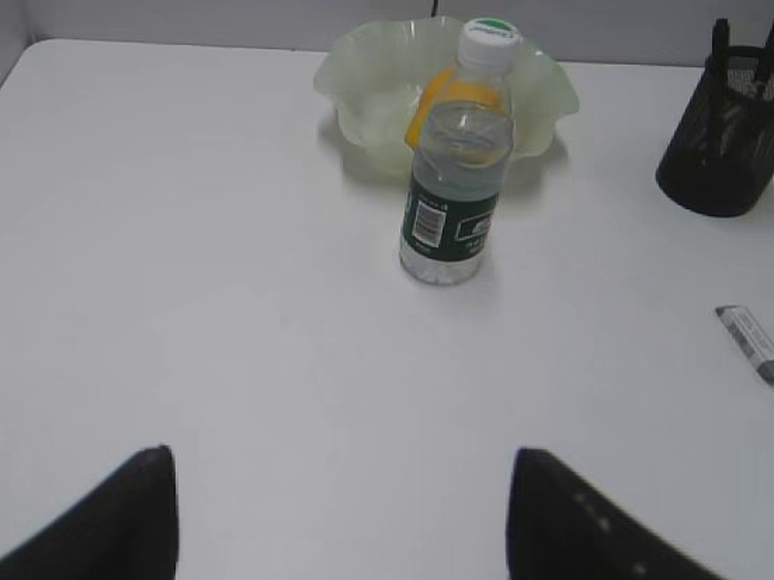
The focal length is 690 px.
Depth estimate for the bottle, please. Give it in cm.
Approximately 40.2 centimeters
In the wrist-mounted camera's picture, how far above or below the tool's aim does the bottle appear? Give it in cm.
2.5 centimeters up
Operator question: is the bottle on the right of the gripper?
Yes
